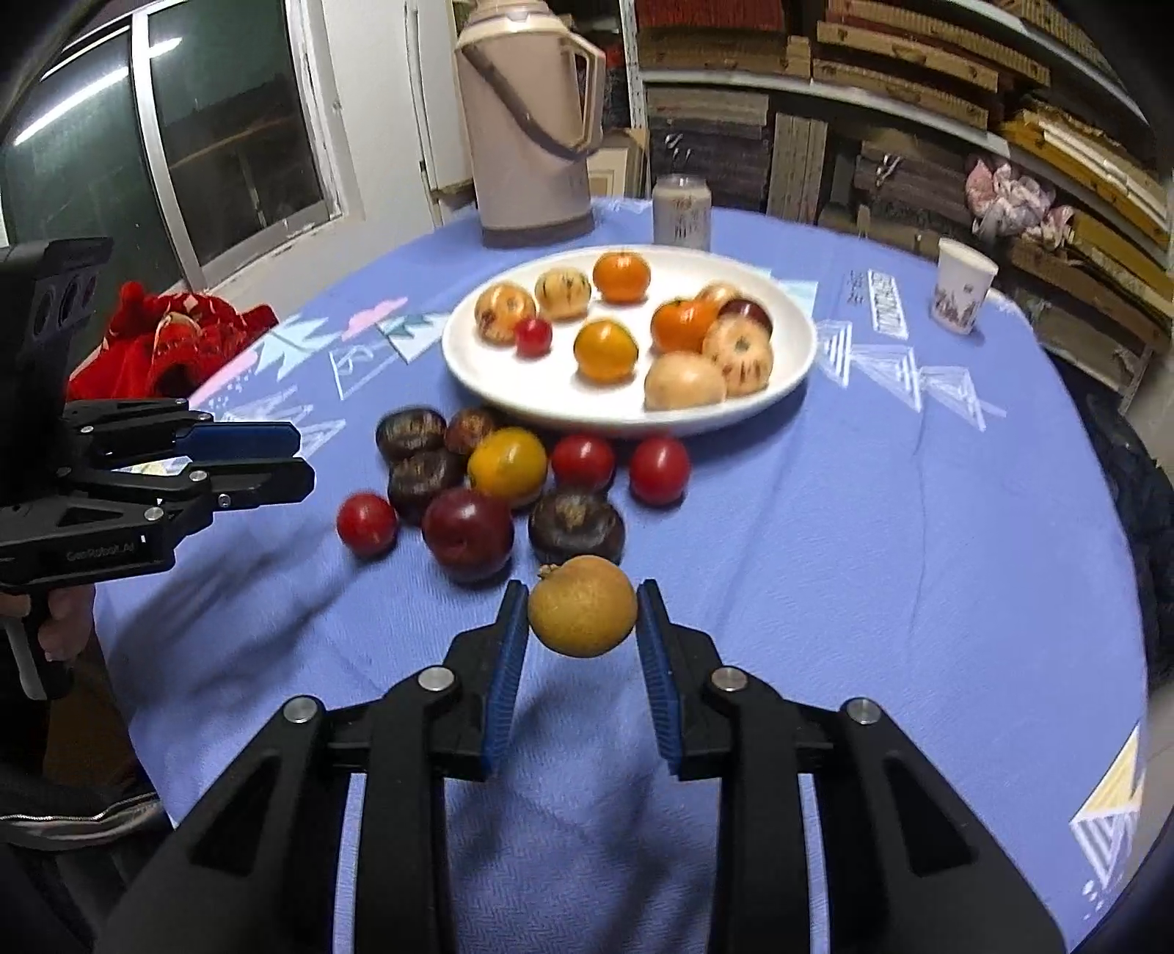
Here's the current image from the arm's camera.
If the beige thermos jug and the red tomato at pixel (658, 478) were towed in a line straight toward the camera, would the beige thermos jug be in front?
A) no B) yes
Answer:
A) no
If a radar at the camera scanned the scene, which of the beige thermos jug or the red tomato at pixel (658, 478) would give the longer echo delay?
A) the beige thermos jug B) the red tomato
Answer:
A) the beige thermos jug
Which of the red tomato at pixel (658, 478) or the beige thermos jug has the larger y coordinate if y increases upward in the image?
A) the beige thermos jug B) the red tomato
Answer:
A) the beige thermos jug
